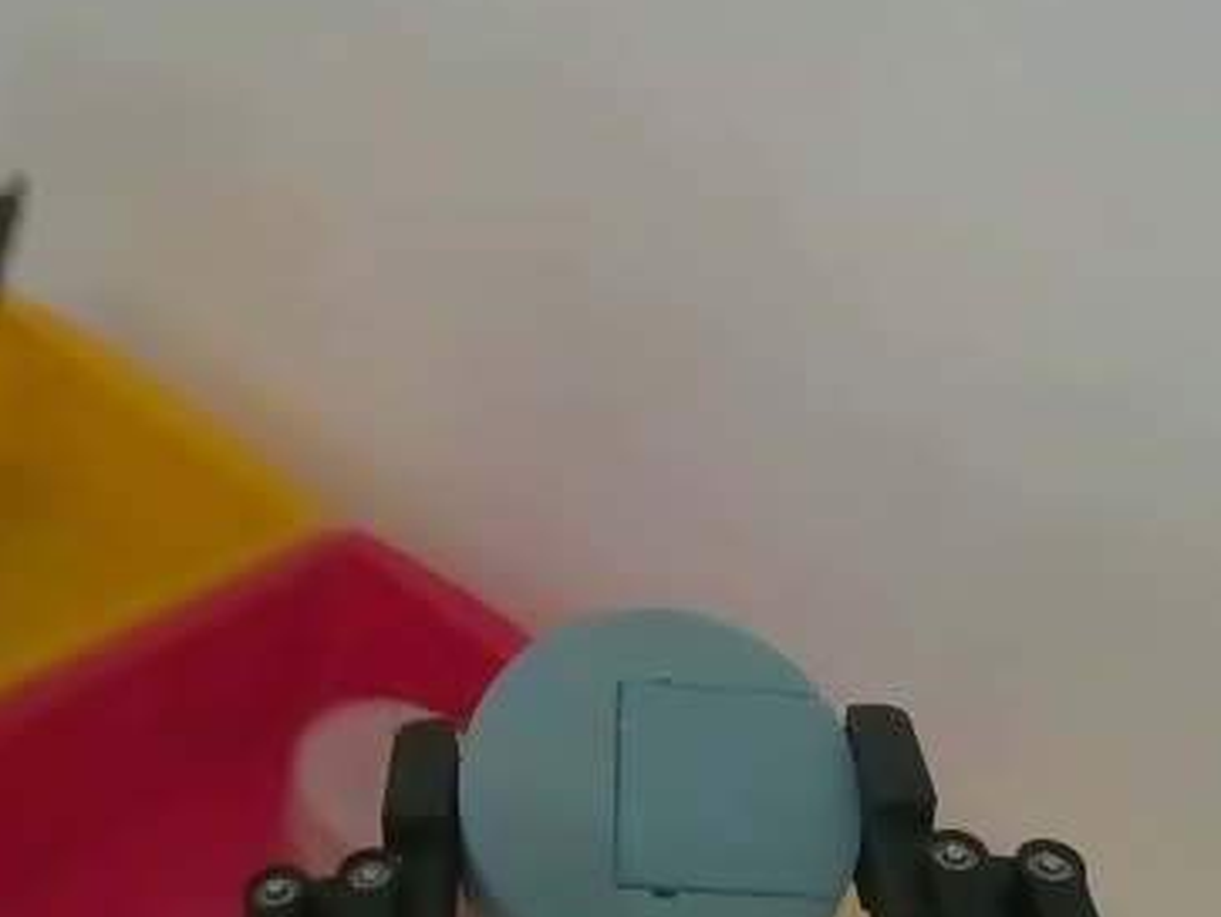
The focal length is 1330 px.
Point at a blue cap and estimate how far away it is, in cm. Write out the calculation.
Pixel: (649, 800)
Opposite edges: (465, 831), (859, 813)
Apparent size = √((859 - 465)² + (831 - 813)²) = 394 px
Physical size ≈ 4.6 cm
Distance from the camera = focal length · physical size / apparent size = 1330 · 4.6 / 394 = 15.5 cm
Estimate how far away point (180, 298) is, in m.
0.559
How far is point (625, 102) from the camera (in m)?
0.402
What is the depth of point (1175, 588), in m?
0.343
